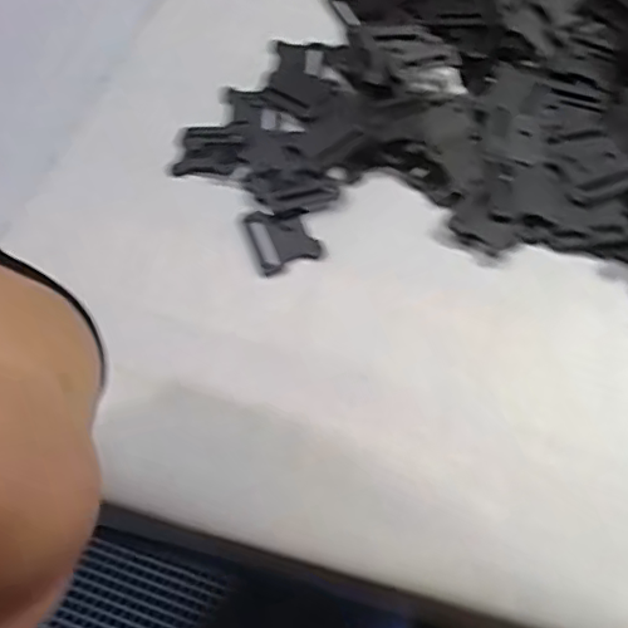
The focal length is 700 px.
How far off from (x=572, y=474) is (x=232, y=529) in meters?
0.18

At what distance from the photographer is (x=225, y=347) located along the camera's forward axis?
427 mm

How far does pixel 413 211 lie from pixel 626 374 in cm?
16.6

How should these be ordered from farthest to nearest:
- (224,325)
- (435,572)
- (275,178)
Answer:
(275,178), (224,325), (435,572)

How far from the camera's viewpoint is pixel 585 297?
43.4 cm

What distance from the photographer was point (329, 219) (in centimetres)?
46.8

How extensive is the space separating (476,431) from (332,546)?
0.10 m

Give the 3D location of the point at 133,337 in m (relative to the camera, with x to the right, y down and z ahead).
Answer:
(-0.109, 0.014, 0.430)

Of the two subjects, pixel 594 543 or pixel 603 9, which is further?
pixel 603 9

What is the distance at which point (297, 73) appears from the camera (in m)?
0.54

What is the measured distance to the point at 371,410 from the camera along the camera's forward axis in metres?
0.40

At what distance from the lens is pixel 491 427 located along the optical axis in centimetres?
39.6

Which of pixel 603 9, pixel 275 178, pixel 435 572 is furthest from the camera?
pixel 603 9

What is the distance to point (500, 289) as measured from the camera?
0.44 metres

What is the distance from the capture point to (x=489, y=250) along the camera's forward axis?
1.479ft

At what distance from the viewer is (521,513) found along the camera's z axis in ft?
1.21

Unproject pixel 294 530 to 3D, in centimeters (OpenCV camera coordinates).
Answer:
(-1.0, 11.4, 37.1)

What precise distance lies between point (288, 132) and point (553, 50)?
220 mm

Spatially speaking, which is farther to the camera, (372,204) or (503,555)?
(372,204)

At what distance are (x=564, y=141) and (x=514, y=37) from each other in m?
0.10

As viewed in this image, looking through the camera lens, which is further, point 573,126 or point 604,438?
point 573,126

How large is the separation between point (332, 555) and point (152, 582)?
0.23m

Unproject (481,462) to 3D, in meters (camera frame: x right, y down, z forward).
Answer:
(0.092, 0.082, 0.386)
